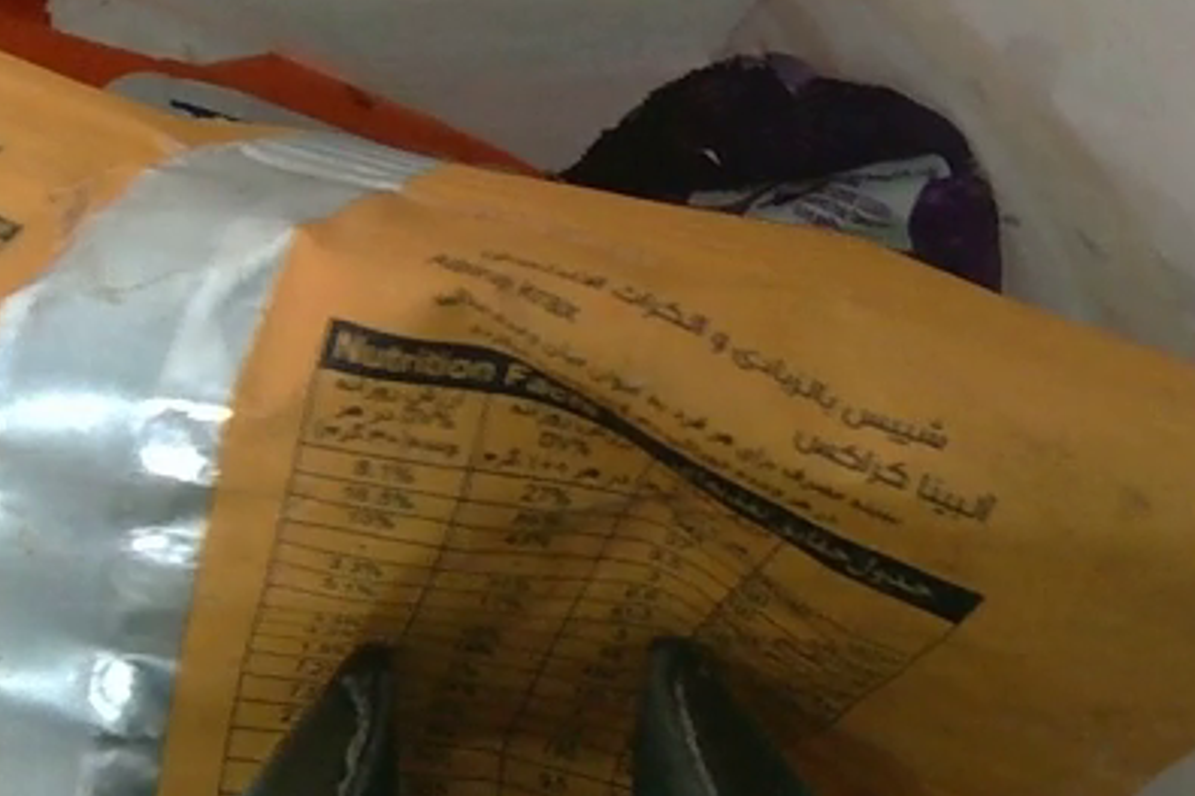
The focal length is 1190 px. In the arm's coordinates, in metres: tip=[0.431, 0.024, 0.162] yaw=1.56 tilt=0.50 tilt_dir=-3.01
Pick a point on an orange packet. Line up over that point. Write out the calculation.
Orange packet: at (788, 458)
Going straight down, the gripper lands at: (520, 706)
Gap right in the picture ≈ 0.019 m
Gap up in the picture ≈ 0.022 m
Picture right, in the arm's axes = (cos(yaw), sin(yaw)) = (cos(1.56), sin(1.56)) = (0.011, 1.000)
Picture up, in the arm's axes = (-sin(yaw), cos(yaw)) = (-1.000, 0.011)
Move = gap right × picture right + gap up × picture up = 0.019 × (0.011, 1.000) + 0.022 × (-1.000, 0.011) = (-0.022, 0.019) m
Target = tip + move = (0.431, 0.024) + (-0.022, 0.019) = (0.409, 0.043) m
Length of the move = √((-0.022)² + 0.019²) = 0.029 m
Lined up already (within 0.02 m)? 0.029 ≥ 0.02, so no
